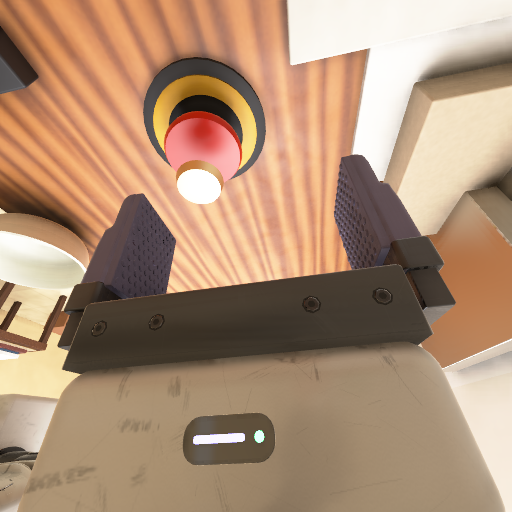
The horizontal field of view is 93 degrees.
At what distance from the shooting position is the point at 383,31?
16.8 centimetres

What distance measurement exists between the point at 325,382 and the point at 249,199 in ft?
0.890

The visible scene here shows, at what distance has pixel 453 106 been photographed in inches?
7.15

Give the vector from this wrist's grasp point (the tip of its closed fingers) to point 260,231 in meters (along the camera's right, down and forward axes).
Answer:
(0.012, -0.009, 0.225)

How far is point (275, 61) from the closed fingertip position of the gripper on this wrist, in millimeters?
143

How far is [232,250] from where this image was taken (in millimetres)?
387

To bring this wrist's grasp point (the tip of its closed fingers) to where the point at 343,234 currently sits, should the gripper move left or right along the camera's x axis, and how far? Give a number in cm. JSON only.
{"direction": "right", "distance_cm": 5.0}

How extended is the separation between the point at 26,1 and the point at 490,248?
41.3cm

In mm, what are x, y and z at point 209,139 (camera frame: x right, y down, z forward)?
(-37, -94, 194)

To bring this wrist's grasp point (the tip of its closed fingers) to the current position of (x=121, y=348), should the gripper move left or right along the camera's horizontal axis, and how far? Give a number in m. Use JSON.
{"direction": "left", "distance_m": 0.031}

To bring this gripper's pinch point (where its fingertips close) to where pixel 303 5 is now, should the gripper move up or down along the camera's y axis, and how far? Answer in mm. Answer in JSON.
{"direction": "up", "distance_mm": 135}

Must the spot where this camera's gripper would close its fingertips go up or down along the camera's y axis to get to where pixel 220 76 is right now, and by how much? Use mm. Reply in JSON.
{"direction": "up", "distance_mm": 115}

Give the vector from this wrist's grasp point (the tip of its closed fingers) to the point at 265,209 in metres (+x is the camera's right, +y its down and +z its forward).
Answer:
(0.018, -0.034, 0.190)

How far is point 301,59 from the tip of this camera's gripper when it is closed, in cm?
13.5

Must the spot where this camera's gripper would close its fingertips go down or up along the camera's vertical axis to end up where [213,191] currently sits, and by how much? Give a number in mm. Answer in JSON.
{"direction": "up", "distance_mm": 22}

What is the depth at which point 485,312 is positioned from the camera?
0.805ft

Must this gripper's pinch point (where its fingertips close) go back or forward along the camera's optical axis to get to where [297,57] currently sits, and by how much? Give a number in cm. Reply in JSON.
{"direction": "forward", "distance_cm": 5.0}

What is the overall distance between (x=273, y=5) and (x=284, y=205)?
18.5 centimetres

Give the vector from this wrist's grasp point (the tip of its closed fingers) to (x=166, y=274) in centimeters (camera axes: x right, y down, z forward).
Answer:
(-4.2, 3.7, 0.0)

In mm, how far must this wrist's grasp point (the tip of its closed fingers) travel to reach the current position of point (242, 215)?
199
